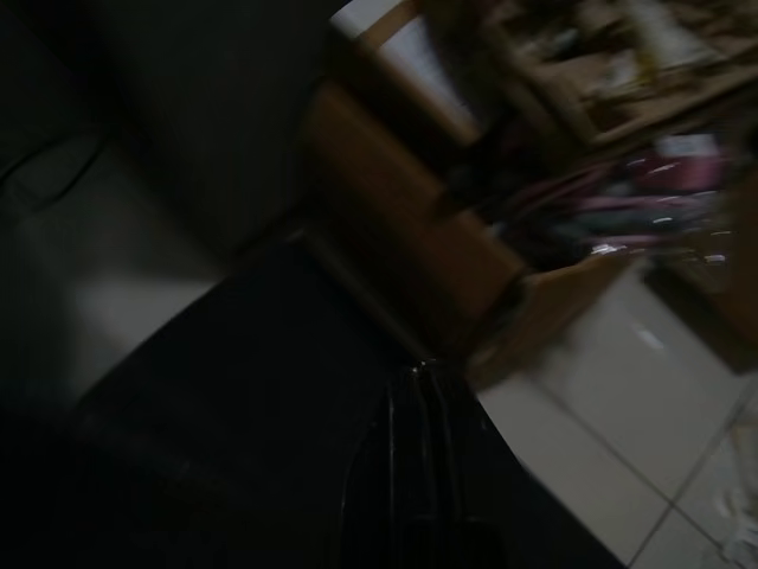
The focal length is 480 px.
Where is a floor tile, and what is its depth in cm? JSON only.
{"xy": [596, 486], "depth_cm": 70.1}
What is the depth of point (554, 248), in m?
0.470
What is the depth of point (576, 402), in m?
0.759
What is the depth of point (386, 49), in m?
0.428
